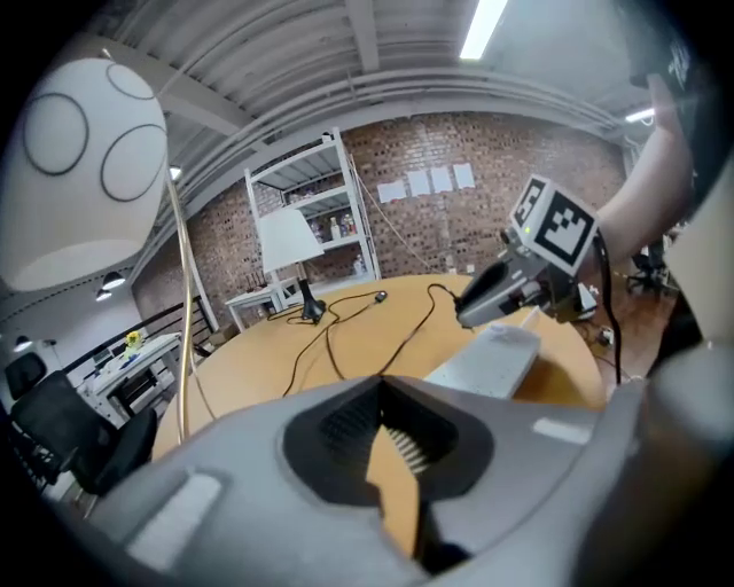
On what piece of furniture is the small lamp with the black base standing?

On the round wooden table

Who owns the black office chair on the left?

The photo cannot show who owns the chair.

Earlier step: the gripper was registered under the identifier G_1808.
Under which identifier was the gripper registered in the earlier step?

G_1808

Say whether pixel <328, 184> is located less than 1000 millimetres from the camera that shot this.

no

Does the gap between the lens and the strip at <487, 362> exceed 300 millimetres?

no

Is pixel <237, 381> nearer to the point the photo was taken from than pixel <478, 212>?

yes

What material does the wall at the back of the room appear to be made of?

The wall at the back of the room appears to be made of brick.

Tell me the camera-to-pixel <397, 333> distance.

approximately 353 millimetres

